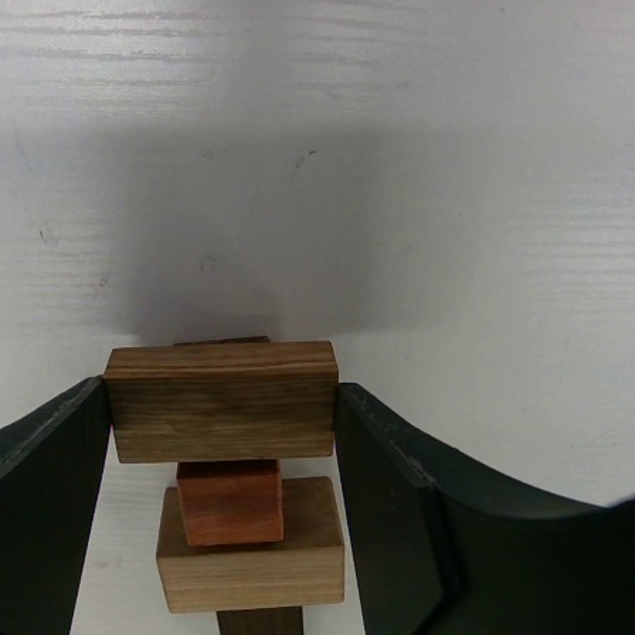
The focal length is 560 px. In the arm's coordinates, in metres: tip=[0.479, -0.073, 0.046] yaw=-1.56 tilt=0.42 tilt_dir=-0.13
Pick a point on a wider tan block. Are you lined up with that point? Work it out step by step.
Wider tan block: pixel (190, 401)
Where the gripper would land: (223, 392)
Error right in the image ≈ -0.009 m
Error up in the image ≈ 0.001 m
Image right, in the arm's axes = (cos(yaw), sin(yaw)) = (cos(-1.56), sin(-1.56)) = (0.011, -1.000)
Image up, in the arm's axes = (-sin(yaw), cos(yaw)) = (1.000, 0.011)
Move = error right * image right + error up * image up = -0.009 * (0.011, -1.000) + 0.001 * (1.000, 0.011) = (0.001, 0.009) m
Goal = tip + move = (0.479, -0.073) + (0.001, 0.009) = (0.480, -0.064) m
Distance to move = sqrt(0.001^2 + 0.009^2) = 0.009 m
Lined up (within 0.02 m)? 0.009 < 0.02, so yes
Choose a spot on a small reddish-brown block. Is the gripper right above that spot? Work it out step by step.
Small reddish-brown block: pixel (228, 498)
Where the gripper would land: (223, 392)
Error right in the image ≈ 0.001 m
Error up in the image ≈ -0.033 m
Image right, in the arm's axes = (cos(yaw), sin(yaw)) = (cos(-1.56), sin(-1.56)) = (0.011, -1.000)
Image up, in the arm's axes = (-sin(yaw), cos(yaw)) = (1.000, 0.011)
Move = error right * image right + error up * image up = 0.001 * (0.011, -1.000) + (-0.033) * (1.000, 0.011) = (-0.033, -0.001) m
Goal = tip + move = (0.479, -0.073) + (-0.033, -0.001) = (0.446, -0.074) m
Distance to move = sqrt((-0.033)^2 + (-0.001)^2) = 0.033 m
Lined up (within 0.02 m)? 0.033 >= 0.02, so no
